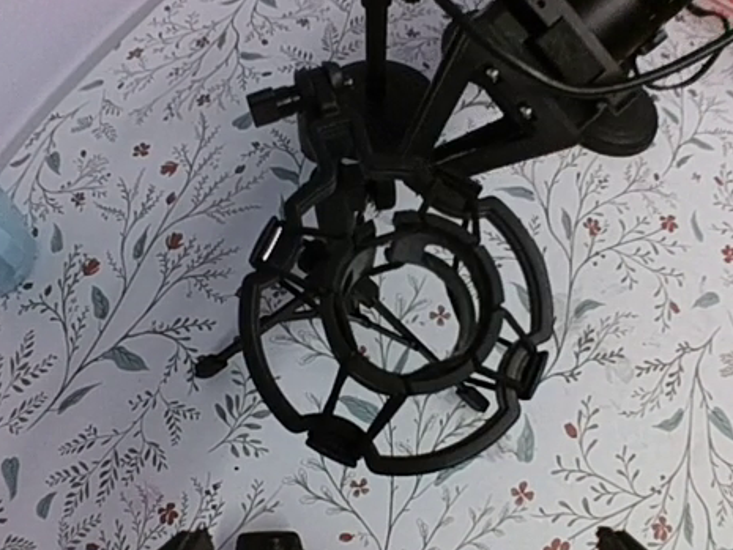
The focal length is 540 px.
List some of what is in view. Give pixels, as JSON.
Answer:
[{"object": "mount", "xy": [374, 465]}]

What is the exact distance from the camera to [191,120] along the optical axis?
1.502ft

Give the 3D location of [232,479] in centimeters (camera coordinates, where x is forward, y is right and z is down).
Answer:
(32.2, -8.7, 13.1)

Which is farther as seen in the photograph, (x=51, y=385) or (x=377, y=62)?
(x=377, y=62)

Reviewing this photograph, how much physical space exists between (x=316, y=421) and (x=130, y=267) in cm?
29.2

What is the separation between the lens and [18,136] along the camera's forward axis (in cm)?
46.9

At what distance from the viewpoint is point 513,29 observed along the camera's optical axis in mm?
192

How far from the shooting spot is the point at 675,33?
515mm

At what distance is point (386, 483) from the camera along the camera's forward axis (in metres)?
0.320

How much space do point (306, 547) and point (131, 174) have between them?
33.2 centimetres

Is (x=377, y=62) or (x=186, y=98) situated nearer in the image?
(x=377, y=62)

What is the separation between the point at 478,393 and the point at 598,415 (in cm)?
8.7

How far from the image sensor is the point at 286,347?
362mm

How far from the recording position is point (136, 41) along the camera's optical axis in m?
0.516

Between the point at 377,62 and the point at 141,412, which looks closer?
the point at 141,412

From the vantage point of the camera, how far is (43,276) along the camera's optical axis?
1.286ft

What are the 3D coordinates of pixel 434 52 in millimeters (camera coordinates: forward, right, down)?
(489, 63, -216)

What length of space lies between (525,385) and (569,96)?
114 millimetres
